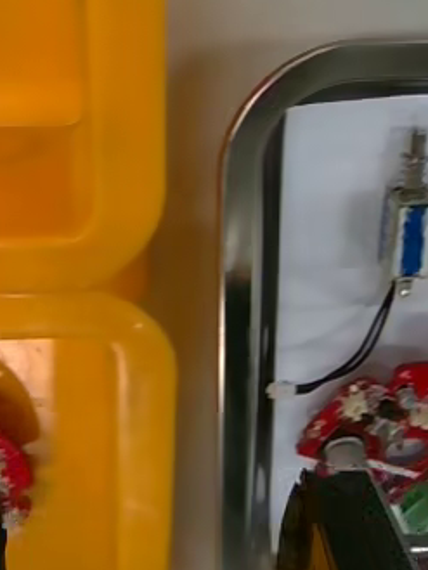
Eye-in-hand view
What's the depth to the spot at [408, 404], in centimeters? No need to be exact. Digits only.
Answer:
27
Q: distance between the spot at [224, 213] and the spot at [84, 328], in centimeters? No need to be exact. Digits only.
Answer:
6
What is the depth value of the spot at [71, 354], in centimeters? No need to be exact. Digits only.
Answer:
26
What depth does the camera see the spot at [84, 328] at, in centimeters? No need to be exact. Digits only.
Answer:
18
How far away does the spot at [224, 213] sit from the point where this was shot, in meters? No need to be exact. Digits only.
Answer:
0.20
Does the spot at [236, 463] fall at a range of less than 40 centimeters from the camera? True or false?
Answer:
true
